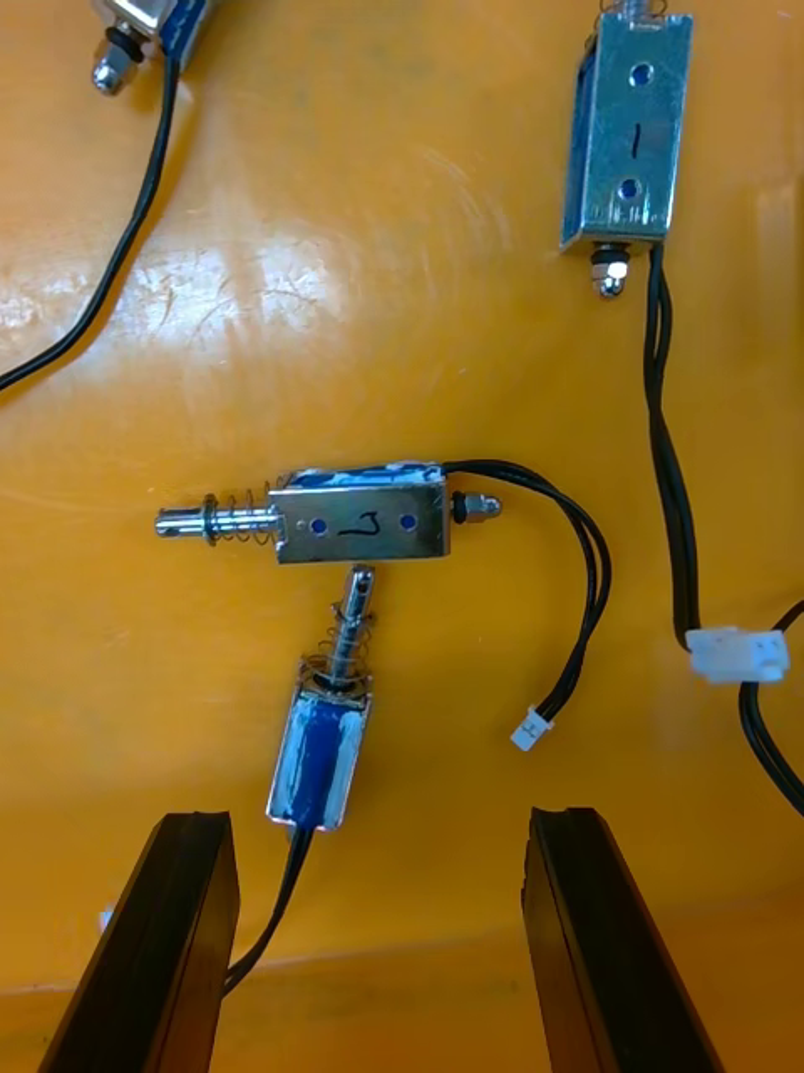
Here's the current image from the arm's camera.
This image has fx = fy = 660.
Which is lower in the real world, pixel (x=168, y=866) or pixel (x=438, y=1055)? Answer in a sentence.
The one that's lower is pixel (x=438, y=1055).
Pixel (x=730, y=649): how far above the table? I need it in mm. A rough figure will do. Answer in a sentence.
Pixel (x=730, y=649) is 62 mm above the table.
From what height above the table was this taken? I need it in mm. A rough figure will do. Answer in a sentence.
The lens's height over the table is 122 mm.
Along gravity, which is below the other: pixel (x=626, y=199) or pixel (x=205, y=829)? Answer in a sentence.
The one that's lower is pixel (x=626, y=199).
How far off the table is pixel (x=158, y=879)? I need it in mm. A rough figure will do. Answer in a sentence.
Pixel (x=158, y=879) is 47 mm above the table.
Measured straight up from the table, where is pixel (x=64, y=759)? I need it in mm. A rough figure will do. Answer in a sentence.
Pixel (x=64, y=759) is 0 mm above the table.
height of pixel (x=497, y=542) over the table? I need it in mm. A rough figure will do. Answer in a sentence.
Relative to the table, the height of pixel (x=497, y=542) is 0 mm.
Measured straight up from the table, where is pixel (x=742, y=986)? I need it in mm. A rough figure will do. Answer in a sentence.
Measured up from the table, pixel (x=742, y=986) is at 16 mm.
